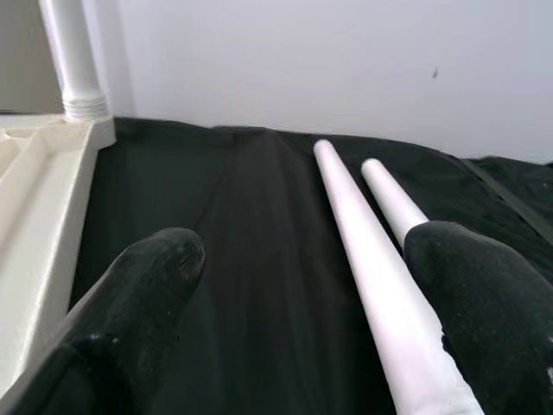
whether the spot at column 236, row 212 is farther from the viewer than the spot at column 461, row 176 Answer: no
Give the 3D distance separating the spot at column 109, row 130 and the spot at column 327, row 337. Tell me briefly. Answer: 14.3 inches or so.
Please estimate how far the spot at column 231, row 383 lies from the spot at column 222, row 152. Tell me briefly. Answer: I get 12.5 inches.
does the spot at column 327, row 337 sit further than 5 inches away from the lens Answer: yes
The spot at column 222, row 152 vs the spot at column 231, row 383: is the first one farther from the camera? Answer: yes
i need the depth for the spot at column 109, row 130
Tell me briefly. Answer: The camera is 16.8 inches from the spot at column 109, row 130.
